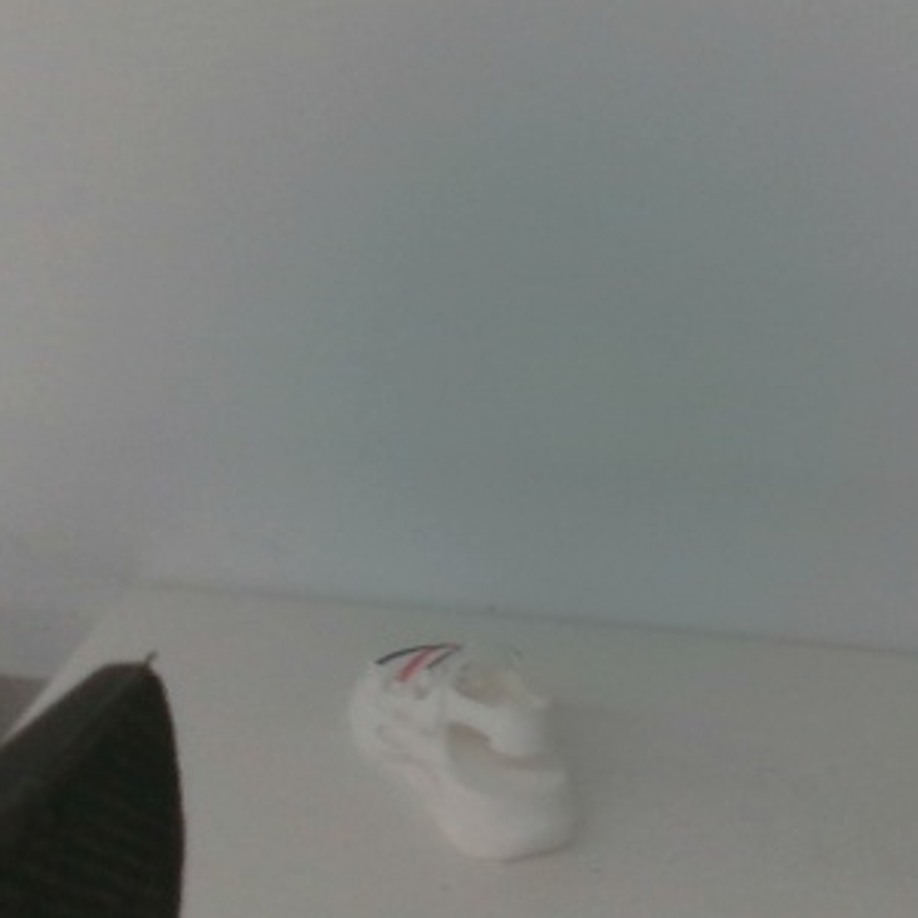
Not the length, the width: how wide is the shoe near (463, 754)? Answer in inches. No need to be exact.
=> 2 in.
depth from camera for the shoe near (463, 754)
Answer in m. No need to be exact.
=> 0.52 m.
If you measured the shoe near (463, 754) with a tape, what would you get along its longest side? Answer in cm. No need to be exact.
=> 10 cm.
